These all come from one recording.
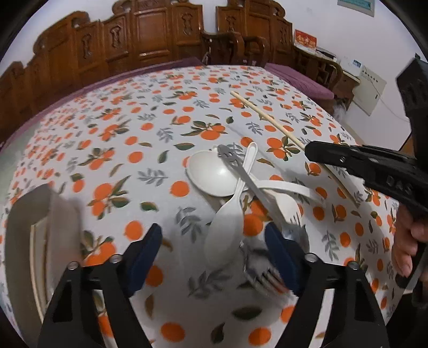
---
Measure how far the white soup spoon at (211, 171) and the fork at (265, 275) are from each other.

12.3 cm.

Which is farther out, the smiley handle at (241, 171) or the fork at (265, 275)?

The smiley handle.

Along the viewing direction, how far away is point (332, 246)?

14.4 cm.

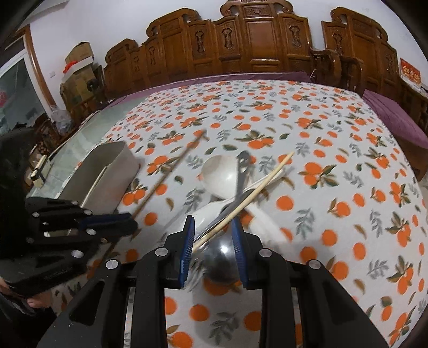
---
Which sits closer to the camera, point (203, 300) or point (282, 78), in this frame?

Point (203, 300).

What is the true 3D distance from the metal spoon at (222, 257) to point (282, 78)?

100.8 cm.

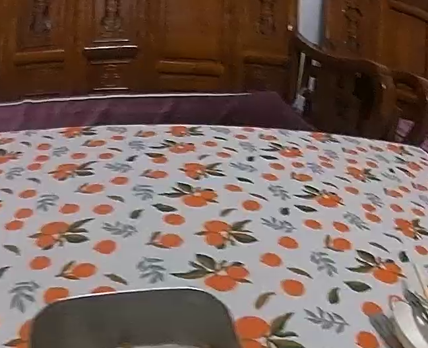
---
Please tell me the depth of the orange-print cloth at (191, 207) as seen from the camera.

44.4 cm.

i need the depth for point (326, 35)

135.3 cm.

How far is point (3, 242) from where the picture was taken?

35.7 cm.

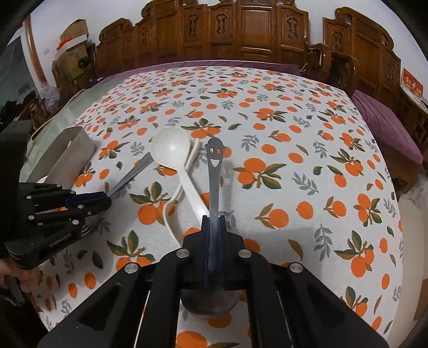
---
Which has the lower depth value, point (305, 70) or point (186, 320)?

Point (186, 320).

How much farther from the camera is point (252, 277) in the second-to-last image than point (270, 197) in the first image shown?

18.1 cm.

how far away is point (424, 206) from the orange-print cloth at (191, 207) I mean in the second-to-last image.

34.6 cm.

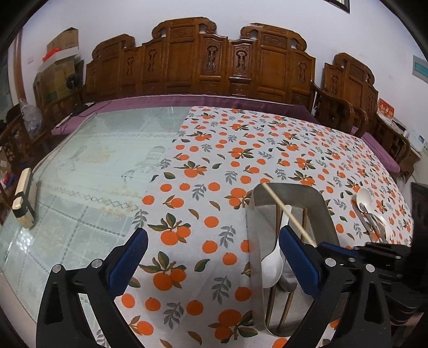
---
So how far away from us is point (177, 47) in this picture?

93.8 cm.

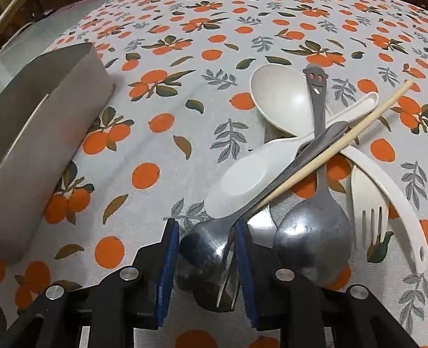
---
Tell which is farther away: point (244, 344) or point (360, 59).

Point (360, 59).

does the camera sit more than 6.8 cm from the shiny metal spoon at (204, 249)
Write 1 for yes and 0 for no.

1

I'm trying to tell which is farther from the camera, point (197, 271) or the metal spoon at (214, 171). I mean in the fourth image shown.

The metal spoon at (214, 171).

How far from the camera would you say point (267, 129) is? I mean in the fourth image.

23.9 cm.

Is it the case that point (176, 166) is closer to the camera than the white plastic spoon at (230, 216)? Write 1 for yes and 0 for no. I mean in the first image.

0

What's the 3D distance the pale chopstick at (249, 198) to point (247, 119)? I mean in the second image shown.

20.6 cm.

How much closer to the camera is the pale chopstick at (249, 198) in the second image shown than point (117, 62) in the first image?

55.8 cm.

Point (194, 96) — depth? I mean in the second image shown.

47.5 cm.

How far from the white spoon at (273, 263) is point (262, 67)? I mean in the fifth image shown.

127.2 cm.

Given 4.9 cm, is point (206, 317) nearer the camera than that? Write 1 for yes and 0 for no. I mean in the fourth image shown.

0

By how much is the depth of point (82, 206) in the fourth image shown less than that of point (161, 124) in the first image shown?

11.2 cm.

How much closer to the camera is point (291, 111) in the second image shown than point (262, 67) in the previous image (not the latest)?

65.9 cm.

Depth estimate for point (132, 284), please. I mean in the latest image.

7.3 cm.

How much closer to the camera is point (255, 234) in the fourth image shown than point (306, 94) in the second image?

21.3 cm.

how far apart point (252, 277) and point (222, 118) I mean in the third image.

78.0 cm.

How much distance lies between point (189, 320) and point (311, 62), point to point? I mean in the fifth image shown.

155.0 cm.

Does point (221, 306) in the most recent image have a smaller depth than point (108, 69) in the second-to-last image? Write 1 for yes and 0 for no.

1

